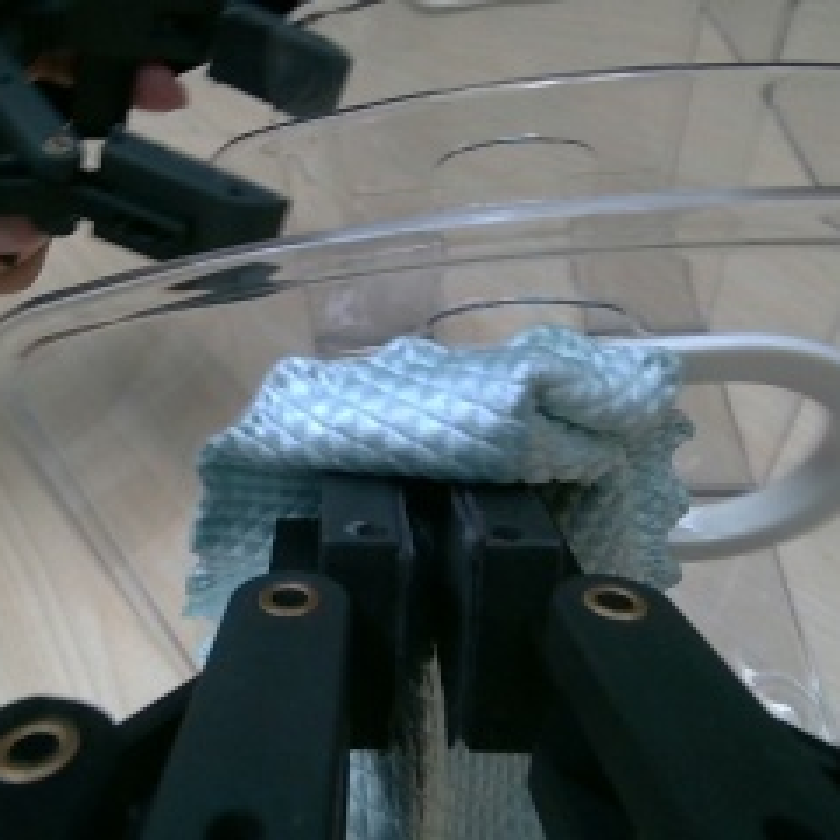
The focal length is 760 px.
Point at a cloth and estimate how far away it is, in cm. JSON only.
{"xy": [467, 411], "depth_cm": 8.6}
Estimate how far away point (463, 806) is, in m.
0.083
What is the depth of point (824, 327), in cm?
26.6
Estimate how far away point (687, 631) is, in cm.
6.5
